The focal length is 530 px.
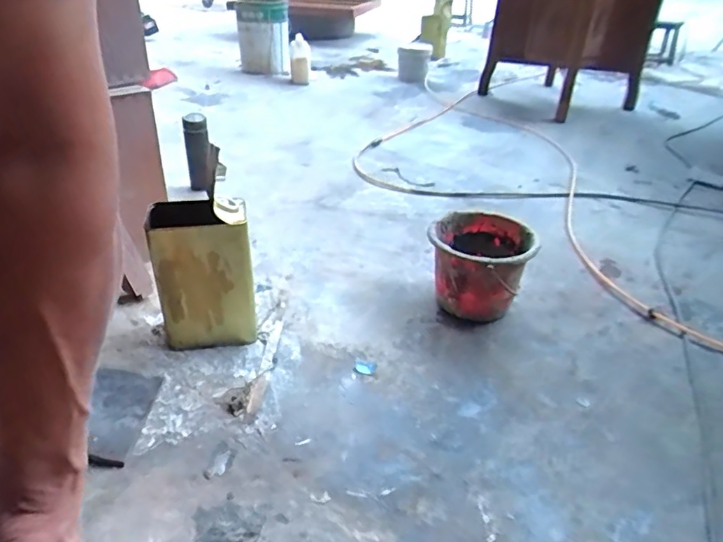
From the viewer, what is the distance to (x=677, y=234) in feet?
4.460

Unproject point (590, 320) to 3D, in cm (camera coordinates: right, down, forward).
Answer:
(47.2, 10.3, 108.4)

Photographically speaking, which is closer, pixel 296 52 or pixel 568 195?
pixel 568 195

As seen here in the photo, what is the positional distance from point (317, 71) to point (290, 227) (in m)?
1.643

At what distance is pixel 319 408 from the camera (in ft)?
2.891

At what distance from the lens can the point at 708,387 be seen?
3.022 feet

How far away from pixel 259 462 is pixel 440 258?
0.512 m

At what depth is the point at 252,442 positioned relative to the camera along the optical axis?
0.812m

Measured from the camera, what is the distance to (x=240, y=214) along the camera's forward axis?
3.000 feet

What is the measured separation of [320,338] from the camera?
3.392 feet

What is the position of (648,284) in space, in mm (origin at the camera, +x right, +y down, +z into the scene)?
(639, 30, 1171)

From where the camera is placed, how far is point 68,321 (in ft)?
0.949

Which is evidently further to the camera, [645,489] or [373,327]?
[373,327]

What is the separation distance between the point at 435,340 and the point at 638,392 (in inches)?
14.38

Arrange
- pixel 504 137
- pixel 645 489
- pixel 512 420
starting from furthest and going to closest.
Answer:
1. pixel 504 137
2. pixel 512 420
3. pixel 645 489

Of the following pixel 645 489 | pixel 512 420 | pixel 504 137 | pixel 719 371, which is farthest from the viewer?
pixel 504 137

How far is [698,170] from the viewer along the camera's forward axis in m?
1.590

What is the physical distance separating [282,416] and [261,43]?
229.9 cm

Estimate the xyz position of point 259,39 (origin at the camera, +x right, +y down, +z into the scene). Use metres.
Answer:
(-0.518, -1.172, 2.658)

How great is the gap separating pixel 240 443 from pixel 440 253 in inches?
19.94

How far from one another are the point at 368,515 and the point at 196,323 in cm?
44.8

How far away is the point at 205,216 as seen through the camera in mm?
857

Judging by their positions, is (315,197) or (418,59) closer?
(315,197)
